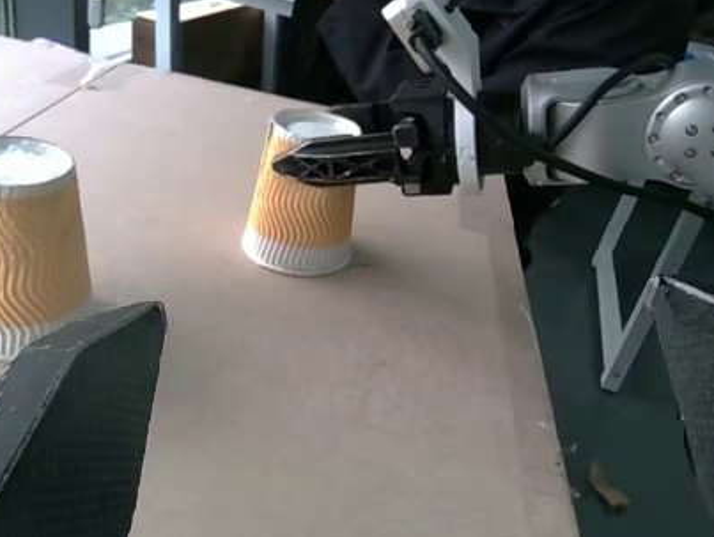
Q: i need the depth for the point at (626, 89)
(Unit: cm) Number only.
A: 33.5
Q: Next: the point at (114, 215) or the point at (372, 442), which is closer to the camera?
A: point at (372, 442)
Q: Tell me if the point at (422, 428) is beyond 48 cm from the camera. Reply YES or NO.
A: NO
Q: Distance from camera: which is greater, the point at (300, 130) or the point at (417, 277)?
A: point at (417, 277)
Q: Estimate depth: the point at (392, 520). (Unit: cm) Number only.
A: 28.0
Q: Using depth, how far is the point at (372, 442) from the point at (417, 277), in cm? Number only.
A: 15.5
